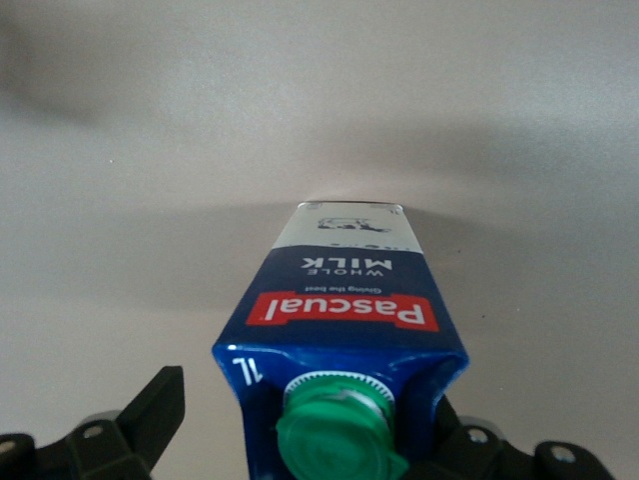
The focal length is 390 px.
The distance between the lens and the point at (55, 63) is 26 cm.
As far as I can tell, the point at (174, 328) is 32 cm from the camera.
The estimated depth of the point at (63, 16) from the camera is 25 cm.
The range from the camera to the point at (347, 238) is 19 cm.
The camera is separated from the point at (208, 259) by 30 cm.
In the real scene, the point at (55, 63) and the point at (63, 16) are separated by 3 cm, point to point.
Between the point at (610, 164) and the point at (569, 412), the object deeper in the scene is the point at (569, 412).
The segment joining the point at (208, 259) and the point at (174, 328) has a length of 7 cm.
